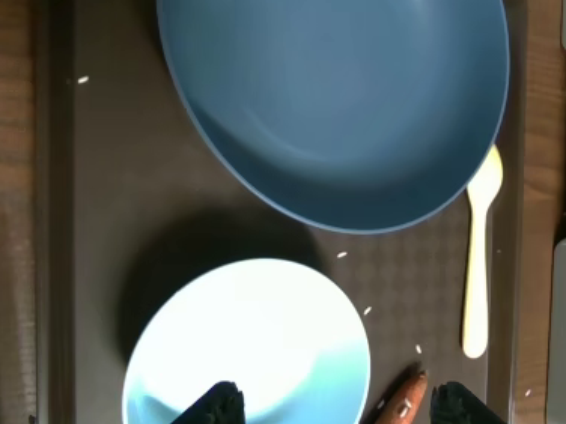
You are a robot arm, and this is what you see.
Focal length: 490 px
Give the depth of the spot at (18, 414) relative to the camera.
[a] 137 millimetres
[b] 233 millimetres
[b] 233 millimetres
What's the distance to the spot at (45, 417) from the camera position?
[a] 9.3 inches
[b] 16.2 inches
[a] 9.3 inches
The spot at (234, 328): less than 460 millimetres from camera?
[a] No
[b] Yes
[b] Yes
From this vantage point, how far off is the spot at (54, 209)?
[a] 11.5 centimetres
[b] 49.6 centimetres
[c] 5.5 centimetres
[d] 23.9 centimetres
[d] 23.9 centimetres
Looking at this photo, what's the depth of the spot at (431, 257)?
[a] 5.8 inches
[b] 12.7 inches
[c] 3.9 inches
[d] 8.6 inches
[b] 12.7 inches
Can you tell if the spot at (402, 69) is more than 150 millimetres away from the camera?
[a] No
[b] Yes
[b] Yes
